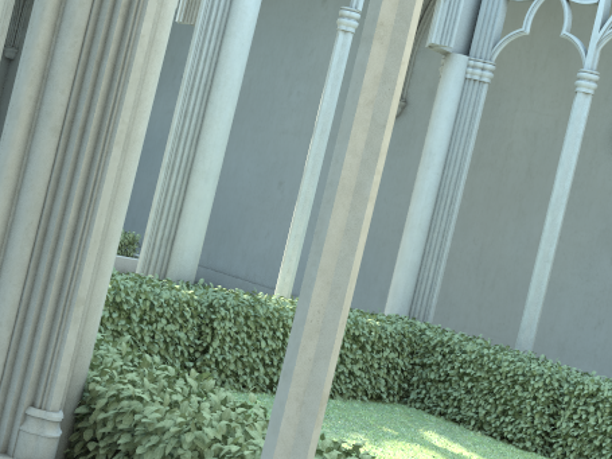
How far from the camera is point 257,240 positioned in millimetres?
22340

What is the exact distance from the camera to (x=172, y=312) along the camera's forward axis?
1043 cm

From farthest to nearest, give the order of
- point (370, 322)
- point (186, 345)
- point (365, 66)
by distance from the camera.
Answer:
1. point (370, 322)
2. point (186, 345)
3. point (365, 66)

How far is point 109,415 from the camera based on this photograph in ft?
16.9

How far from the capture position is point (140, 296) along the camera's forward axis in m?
10.1

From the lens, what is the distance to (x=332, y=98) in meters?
12.8

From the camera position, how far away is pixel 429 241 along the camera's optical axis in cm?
1421

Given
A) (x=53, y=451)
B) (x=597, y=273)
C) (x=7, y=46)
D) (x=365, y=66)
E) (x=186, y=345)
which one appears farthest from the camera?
(x=7, y=46)

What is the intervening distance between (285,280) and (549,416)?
3.04 metres

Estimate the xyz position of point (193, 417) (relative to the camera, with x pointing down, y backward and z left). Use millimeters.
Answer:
(831, -5295, 501)

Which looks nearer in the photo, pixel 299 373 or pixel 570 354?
pixel 299 373

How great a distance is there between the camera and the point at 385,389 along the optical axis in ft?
41.4

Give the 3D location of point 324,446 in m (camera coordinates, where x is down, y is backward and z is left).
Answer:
(0.90, -5.02, -0.08)

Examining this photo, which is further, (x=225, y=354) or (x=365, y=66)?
(x=225, y=354)

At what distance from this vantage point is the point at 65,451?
526 centimetres

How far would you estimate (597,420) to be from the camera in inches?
453

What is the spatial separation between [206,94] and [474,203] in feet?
28.1

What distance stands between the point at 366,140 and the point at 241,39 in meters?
7.64

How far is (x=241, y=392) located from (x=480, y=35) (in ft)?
18.3

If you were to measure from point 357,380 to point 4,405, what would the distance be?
771cm

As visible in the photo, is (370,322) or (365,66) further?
(370,322)

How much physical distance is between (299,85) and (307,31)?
3.40 feet

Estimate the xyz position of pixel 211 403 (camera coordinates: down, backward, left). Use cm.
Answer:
(79, -548, 43)
